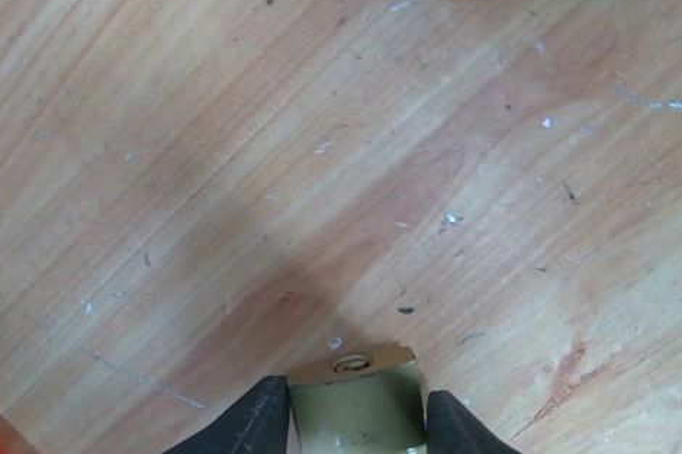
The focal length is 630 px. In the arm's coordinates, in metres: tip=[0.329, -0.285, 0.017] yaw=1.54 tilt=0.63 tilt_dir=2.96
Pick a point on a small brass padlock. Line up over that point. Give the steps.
Small brass padlock: at (354, 393)
Going straight down, the gripper lands at: (356, 399)
Error right in the picture ~ -0.001 m
Error up in the picture ~ 0.006 m
Picture right, in the arm's axes = (cos(yaw), sin(yaw)) = (cos(1.54), sin(1.54)) = (0.031, 1.000)
Picture up, in the arm's axes = (-sin(yaw), cos(yaw)) = (-1.000, 0.031)
Move = error right * picture right + error up * picture up = -0.001 * (0.031, 1.000) + 0.006 * (-1.000, 0.031) = (-0.006, -0.001) m
Goal = tip + move = (0.329, -0.285) + (-0.006, -0.001) = (0.323, -0.286) m
Distance to move = sqrt((-0.006)**2 + (-0.001)**2) = 0.006 m
Lined up before the move (within 0.02 m)? 0.006 < 0.02, so yes
